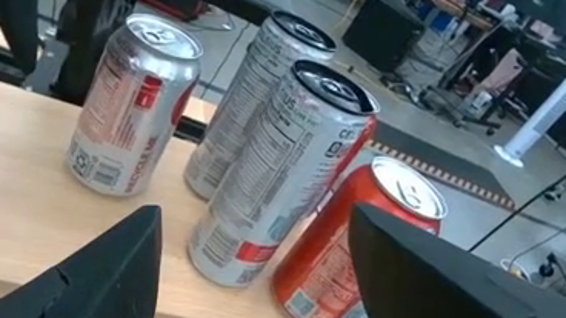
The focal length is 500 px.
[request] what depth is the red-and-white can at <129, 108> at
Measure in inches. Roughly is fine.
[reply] About 13 in
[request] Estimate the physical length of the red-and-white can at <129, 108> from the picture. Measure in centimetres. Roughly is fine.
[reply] About 14 cm
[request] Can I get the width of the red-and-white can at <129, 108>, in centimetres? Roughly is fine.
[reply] About 7 cm
